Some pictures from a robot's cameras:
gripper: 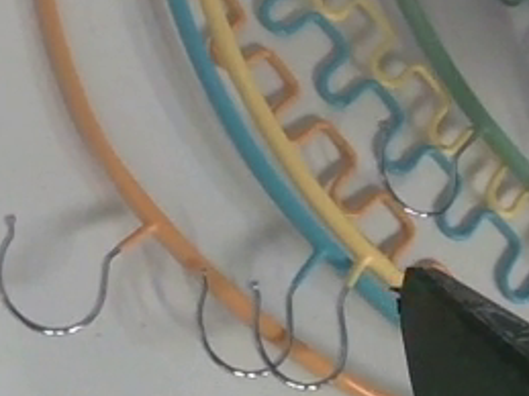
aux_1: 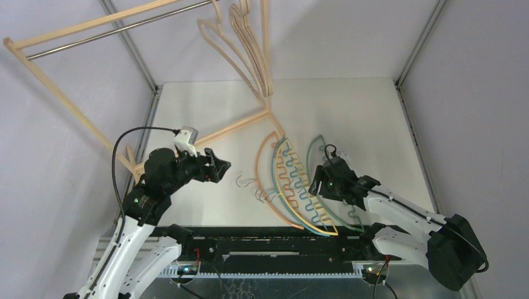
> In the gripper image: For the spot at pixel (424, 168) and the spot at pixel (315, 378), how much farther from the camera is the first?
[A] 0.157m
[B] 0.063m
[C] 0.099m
[B] 0.063m
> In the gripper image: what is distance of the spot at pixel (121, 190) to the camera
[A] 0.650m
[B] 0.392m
[B] 0.392m
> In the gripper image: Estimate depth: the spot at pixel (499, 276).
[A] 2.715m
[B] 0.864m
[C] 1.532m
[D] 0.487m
[D] 0.487m
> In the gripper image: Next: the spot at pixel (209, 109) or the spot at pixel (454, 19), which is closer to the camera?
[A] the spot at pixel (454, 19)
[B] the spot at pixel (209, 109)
[B] the spot at pixel (209, 109)
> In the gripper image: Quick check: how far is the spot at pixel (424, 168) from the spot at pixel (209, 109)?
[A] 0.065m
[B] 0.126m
[B] 0.126m
